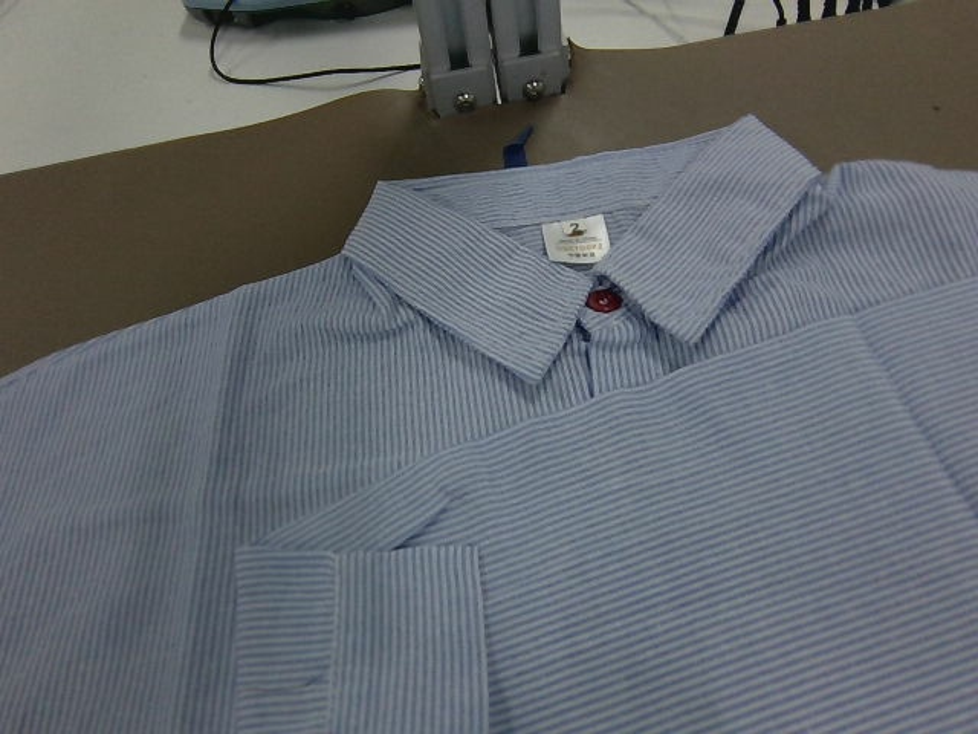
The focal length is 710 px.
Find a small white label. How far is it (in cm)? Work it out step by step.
Position in the image: (575, 240)
Edge pixels: (547, 247), (607, 237)
Apparent size = √((607 - 547)² + (247 - 237)²) = 61 px
Actual size ≈ 2.5 cm
Depth = focal length × actual size / apparent size = 710 × 2.5 / 61 = 29.1 cm
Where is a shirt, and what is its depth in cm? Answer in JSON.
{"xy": [168, 439], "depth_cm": 25.9}
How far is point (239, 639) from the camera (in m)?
0.21
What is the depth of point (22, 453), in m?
0.26
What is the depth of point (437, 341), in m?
0.27
